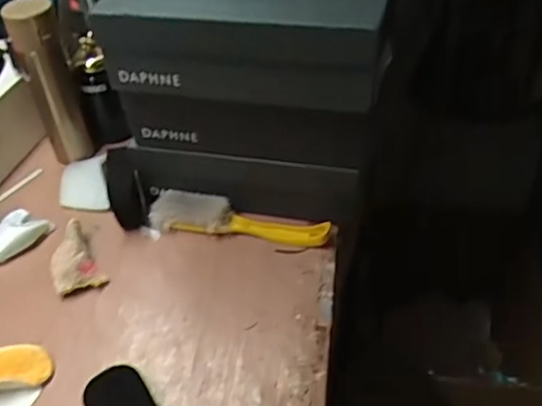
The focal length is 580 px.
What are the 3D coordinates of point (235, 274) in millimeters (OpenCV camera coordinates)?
(-42, 84, 678)

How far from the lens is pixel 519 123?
1.07m

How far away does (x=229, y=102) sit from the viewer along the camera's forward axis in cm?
61.8

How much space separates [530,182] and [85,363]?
956mm

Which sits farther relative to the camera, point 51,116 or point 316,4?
point 51,116

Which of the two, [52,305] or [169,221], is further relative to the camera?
[169,221]

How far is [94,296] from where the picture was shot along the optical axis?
2.207 feet

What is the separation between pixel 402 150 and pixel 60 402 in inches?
28.08

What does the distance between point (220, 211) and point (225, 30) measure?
0.782ft

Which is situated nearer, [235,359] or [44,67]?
[235,359]

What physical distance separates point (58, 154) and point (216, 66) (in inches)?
15.03

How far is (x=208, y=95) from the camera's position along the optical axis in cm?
61.4

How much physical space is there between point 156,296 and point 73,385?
0.13m

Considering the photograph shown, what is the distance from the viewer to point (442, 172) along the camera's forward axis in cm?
113.3

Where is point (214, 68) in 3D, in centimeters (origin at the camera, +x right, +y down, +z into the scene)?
(-5.8, -13.7, 59.5)

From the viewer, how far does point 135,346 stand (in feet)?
2.06

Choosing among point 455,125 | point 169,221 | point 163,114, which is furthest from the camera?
point 455,125

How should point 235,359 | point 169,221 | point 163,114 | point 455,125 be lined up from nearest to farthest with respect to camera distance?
point 235,359 → point 163,114 → point 169,221 → point 455,125

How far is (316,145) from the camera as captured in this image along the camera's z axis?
0.91 metres

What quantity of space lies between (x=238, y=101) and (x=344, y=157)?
424 millimetres

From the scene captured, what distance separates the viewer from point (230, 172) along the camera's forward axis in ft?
2.40

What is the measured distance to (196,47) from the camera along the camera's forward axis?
0.58 m

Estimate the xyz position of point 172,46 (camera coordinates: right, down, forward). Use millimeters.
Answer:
(-98, -157, 579)
